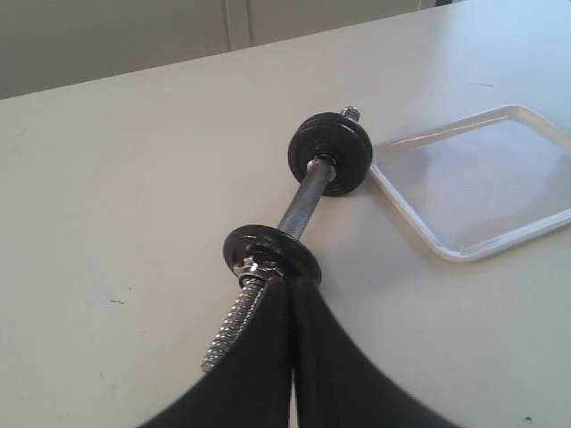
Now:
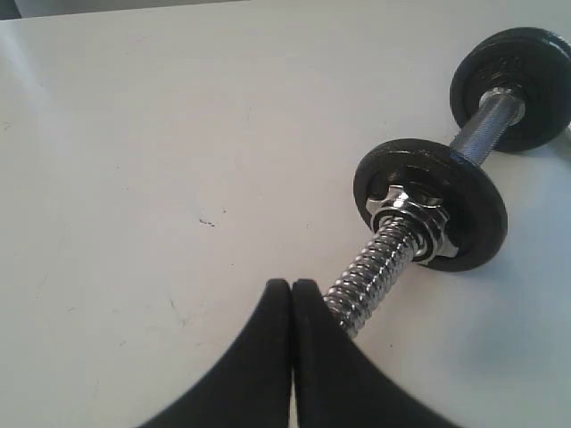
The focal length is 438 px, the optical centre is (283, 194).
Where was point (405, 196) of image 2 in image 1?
[255, 264]
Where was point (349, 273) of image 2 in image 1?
[224, 328]
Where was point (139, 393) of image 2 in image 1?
out of view
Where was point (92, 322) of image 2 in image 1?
[41, 404]
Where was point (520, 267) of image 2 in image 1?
[343, 287]
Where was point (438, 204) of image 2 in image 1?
[275, 266]
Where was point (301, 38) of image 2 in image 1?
[171, 108]
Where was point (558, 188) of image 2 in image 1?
[367, 220]
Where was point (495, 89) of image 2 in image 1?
[315, 158]
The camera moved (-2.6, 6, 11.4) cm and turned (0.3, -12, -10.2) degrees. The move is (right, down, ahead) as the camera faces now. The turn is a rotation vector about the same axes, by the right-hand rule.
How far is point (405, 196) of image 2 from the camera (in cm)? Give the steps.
Match in image 1: (255, 264)
Lens distortion: small
Without the rotation = (255, 264) rotated by (-0.3, 12, 10.2) degrees = (334, 269)
Disparity in y = 269 - 196 = 73 px
Pixels from centre = 269 - 194 = 75 px
Depth = (focal length * move down - pixels from centre * move ahead) / disparity = (438 * 6 - 75 * 11.4) / 73 = (2628 - 855) / 73 = 1773 / 73 = 24.3 cm
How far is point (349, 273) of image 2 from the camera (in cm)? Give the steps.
Match in image 1: (224, 328)
Lens distortion: small
Without the rotation = (224, 328) rotated by (-0.3, 12, 10.2) degrees = (293, 325)
Disparity in x = 293 - 349 = -56 px
Pixels from centre = 293 - 283 = 10 px
Depth = (focal length * move right - pixels from centre * move ahead) / disparity = (438 * (-2.6) - 10 * 11.4) / (-56) = (-1138.8 - 114) / (-56) = -1252.8 / (-56) = 22.4 cm
